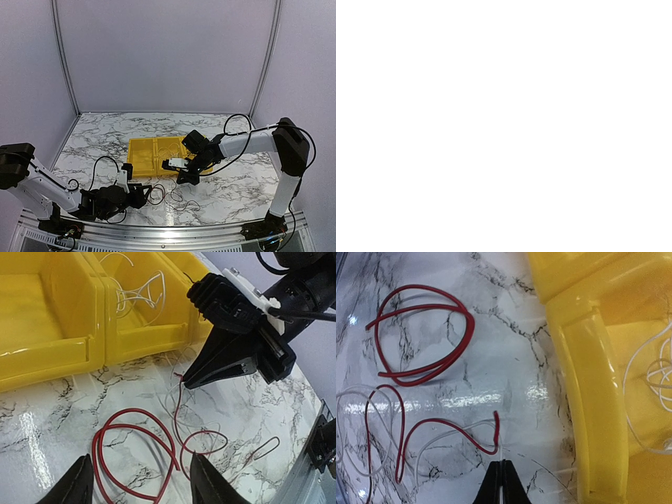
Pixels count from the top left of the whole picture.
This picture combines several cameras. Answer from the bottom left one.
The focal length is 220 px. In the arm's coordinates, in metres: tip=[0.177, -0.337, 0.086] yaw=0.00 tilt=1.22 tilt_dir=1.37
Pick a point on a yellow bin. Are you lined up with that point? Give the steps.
Yellow bin: at (25, 360)
Going straight down, the gripper lands at: (94, 484)
Error right in the picture: about -0.071 m
Error up in the picture: about 0.066 m
Picture right, in the arm's axes = (cos(yaw), sin(yaw)) = (cos(0.00), sin(0.00)) = (1.000, 0.000)
Picture up, in the arm's axes = (-sin(yaw), cos(yaw)) = (0.000, 1.000)
Move = error right * picture right + error up * picture up = -0.071 * (1.000, 0.000) + 0.066 * (0.000, 1.000) = (-0.071, 0.066) m
Target = tip + move = (0.177, -0.337) + (-0.071, 0.066) = (0.106, -0.271) m
Distance to move = sqrt((-0.071)^2 + 0.066^2) = 0.097 m
Lined up (within 0.02 m)? 0.097 >= 0.02, so no
